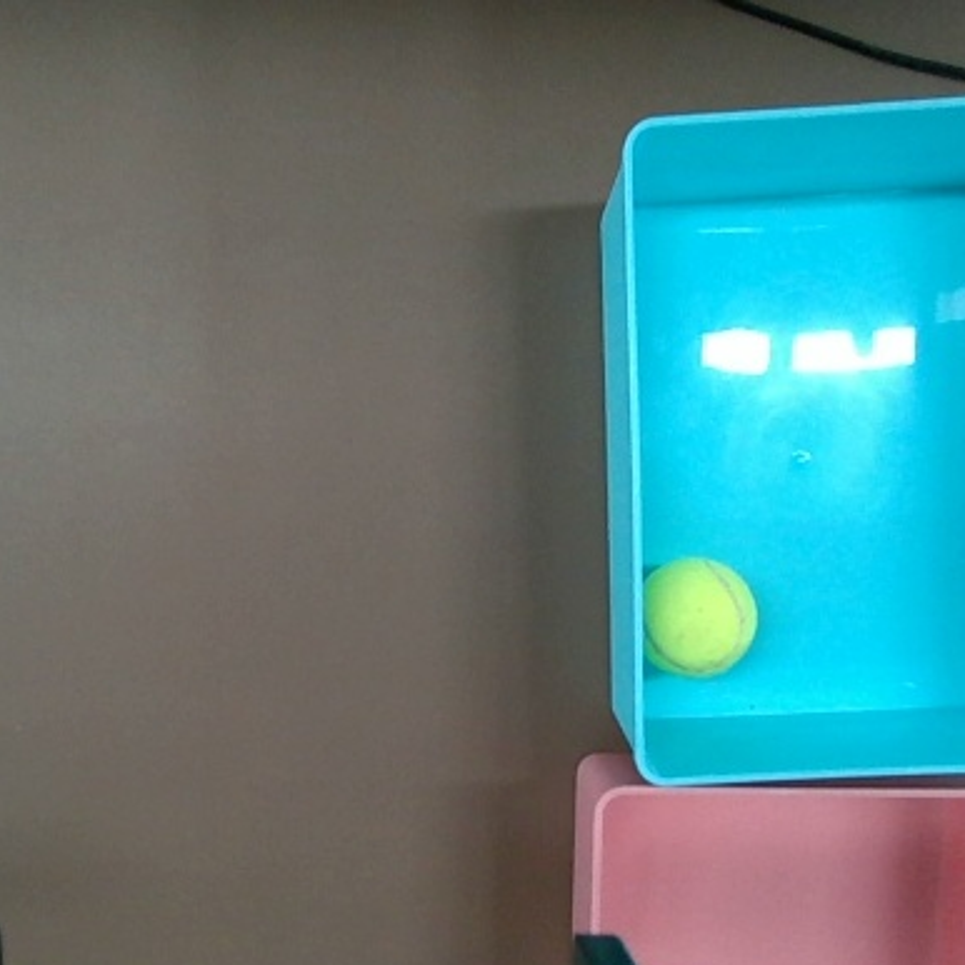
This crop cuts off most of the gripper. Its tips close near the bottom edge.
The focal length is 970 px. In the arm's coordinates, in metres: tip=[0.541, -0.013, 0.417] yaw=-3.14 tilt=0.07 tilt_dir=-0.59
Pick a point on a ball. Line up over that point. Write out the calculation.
Ball: pixel (703, 616)
Where the gripper would land: (376, 650)
Error right in the image ~ 0.179 m
Error up in the image ~ 0.024 m
Image right, in the arm's axes = (cos(yaw), sin(yaw)) = (cos(-3.14), sin(-3.14)) = (-1.000, -0.002)
Image up, in the arm's axes = (-sin(yaw), cos(yaw)) = (0.002, -1.000)
Move = error right * image right + error up * image up = 0.179 * (-1.000, -0.002) + 0.024 * (0.002, -1.000) = (-0.179, -0.024) m
Goal = tip + move = (0.541, -0.013) + (-0.179, -0.024) = (0.362, -0.037) m
Length of the move = sqrt((-0.179)**2 + (-0.024)**2) = 0.181 m
Lined up before moving (within 0.02 m)? 0.181 >= 0.02, so no
